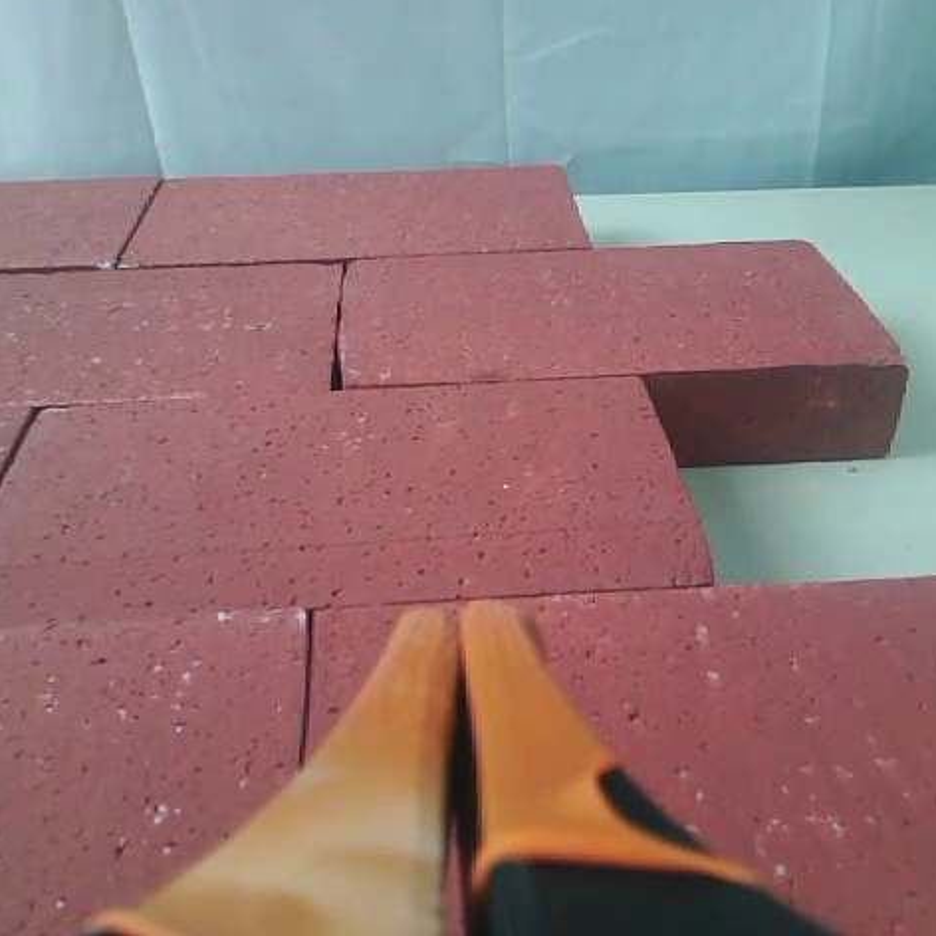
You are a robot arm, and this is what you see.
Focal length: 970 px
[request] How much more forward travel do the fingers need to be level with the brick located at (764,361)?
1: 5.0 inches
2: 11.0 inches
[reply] 2: 11.0 inches
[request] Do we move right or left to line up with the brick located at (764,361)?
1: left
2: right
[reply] 2: right
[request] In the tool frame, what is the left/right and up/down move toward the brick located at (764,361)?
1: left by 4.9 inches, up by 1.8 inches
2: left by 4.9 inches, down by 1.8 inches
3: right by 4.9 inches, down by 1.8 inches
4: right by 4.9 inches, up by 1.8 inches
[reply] 3: right by 4.9 inches, down by 1.8 inches
